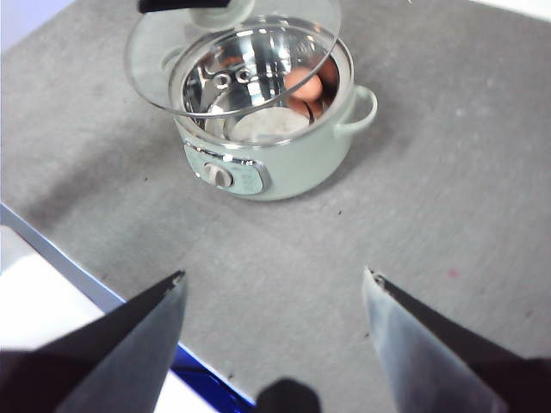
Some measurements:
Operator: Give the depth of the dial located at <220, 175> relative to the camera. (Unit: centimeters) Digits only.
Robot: 46.9
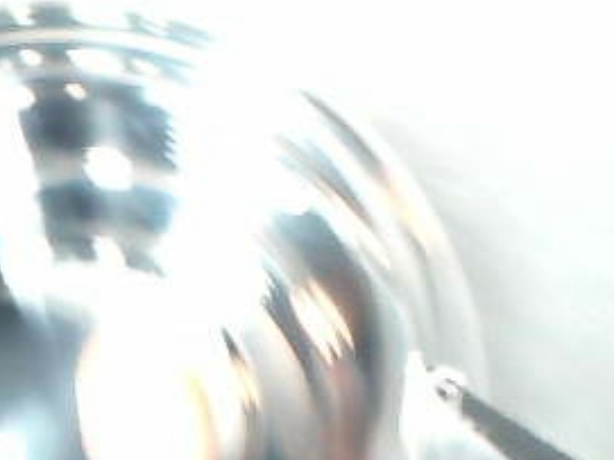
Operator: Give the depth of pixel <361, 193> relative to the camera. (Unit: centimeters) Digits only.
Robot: 30.5
